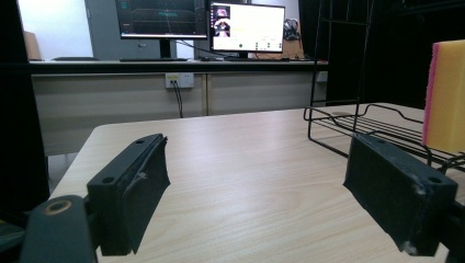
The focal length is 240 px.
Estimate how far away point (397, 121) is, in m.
0.53
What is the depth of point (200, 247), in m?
0.18
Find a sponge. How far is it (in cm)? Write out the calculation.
Location: (446, 99)
Opposite edges: (443, 42), (443, 150)
Apparent span = 150 - 42 = 108 px
Actual span ≈ 11.5 cm
Depth = focal length · actual span / apparent span = 240 · 11.5 / 108 = 25.6 cm
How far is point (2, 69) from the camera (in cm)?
83.0
